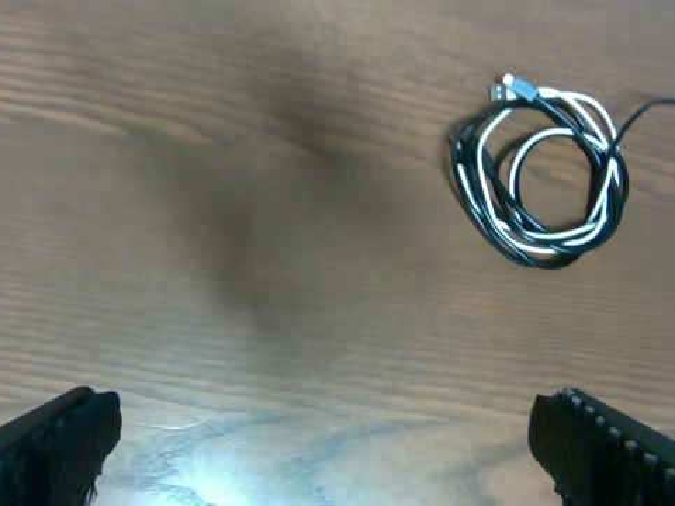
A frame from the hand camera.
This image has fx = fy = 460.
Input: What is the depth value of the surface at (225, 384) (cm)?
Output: ~29.1 centimeters
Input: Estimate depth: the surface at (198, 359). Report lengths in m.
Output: ~0.291 meters
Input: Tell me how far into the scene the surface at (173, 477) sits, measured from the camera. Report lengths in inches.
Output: ~10.8 inches
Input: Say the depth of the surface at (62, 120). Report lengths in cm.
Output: ~30.9 centimeters
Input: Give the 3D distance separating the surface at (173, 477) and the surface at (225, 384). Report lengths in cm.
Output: ~6.2 centimeters
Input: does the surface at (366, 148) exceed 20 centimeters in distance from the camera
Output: Yep
